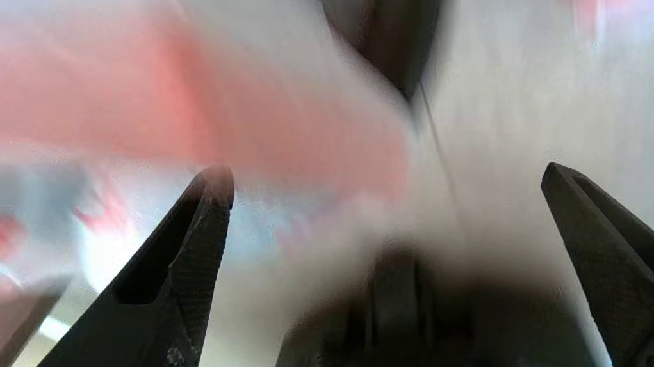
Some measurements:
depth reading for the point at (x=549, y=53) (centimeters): 38.0
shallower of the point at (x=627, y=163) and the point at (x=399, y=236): point at (x=627, y=163)
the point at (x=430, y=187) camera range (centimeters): 50.4
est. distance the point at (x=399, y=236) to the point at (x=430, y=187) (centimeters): 9.5
